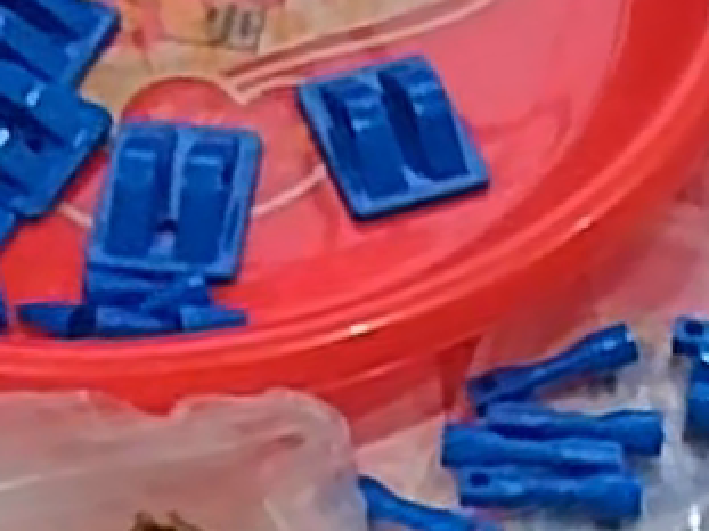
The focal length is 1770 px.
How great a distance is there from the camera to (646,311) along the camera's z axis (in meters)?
0.398

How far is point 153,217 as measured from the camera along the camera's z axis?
40.2cm

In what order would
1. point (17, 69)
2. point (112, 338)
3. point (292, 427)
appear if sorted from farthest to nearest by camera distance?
1. point (17, 69)
2. point (112, 338)
3. point (292, 427)

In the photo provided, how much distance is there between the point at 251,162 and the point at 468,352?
0.229 feet

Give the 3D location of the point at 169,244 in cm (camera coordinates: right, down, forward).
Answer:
(-4.1, -0.5, 39.9)

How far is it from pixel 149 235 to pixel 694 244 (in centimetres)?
12.5

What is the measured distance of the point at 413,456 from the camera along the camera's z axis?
0.373 meters

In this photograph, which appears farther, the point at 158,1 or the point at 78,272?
the point at 158,1

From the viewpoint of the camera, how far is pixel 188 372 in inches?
15.11

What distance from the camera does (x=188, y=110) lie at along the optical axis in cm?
42.9

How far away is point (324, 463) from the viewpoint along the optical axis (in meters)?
0.345

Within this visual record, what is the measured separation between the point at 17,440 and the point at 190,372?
6.5cm

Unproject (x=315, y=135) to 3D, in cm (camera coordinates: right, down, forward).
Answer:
(-0.9, -3.1, 42.2)

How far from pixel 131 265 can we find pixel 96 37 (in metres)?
0.074

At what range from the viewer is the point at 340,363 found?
0.389 meters

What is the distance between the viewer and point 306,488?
345mm

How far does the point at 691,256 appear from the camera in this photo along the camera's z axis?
0.406m

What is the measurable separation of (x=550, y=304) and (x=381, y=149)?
5.6cm

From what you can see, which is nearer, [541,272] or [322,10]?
[541,272]

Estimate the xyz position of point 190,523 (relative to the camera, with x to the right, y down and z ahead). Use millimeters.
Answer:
(-34, 53, 364)

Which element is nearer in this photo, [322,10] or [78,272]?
[78,272]

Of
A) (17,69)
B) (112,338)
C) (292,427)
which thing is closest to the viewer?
(292,427)
